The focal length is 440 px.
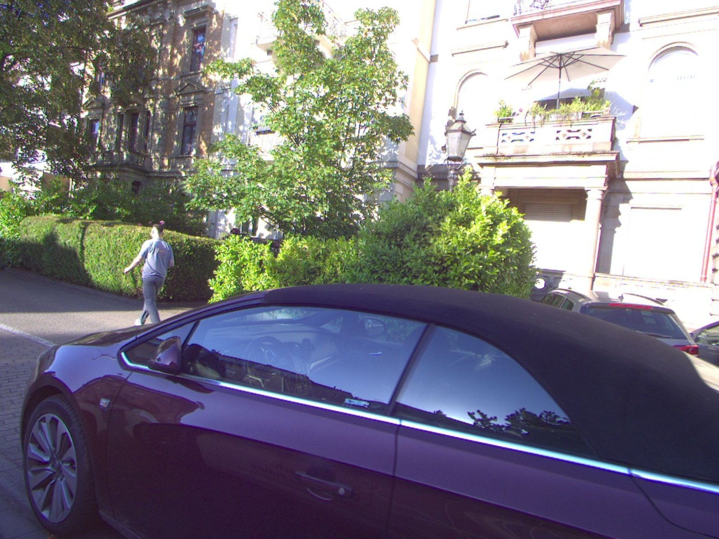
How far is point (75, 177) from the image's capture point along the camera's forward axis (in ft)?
62.4

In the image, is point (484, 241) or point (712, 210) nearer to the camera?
point (484, 241)

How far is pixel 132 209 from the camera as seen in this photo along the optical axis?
16219 millimetres

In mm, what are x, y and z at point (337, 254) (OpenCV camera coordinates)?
(-368, -250, 7484)

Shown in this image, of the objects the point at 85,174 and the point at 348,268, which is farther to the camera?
the point at 85,174

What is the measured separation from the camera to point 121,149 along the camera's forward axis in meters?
23.7

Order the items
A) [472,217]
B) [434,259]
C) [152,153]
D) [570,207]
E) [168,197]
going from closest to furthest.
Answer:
[434,259] < [472,217] < [570,207] < [168,197] < [152,153]

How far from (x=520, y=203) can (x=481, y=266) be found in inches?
298

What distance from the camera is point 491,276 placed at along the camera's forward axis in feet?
21.5

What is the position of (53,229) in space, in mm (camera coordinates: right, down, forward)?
(-8195, -1018, 11838)

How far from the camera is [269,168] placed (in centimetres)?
1064

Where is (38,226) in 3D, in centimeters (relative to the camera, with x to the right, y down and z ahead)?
(-905, -116, 1245)

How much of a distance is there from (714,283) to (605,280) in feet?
6.78

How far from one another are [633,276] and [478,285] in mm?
7615

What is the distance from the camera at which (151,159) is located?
885 inches

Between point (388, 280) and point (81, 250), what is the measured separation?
27.9 ft

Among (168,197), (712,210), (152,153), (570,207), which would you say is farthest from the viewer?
(152,153)

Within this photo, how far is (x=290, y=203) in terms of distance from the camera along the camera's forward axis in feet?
35.0

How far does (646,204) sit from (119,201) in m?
16.5

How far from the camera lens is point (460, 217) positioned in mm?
6803

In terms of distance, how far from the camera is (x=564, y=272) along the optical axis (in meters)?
11.1

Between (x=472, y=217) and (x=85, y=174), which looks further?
(x=85, y=174)

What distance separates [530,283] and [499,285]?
66.8 inches
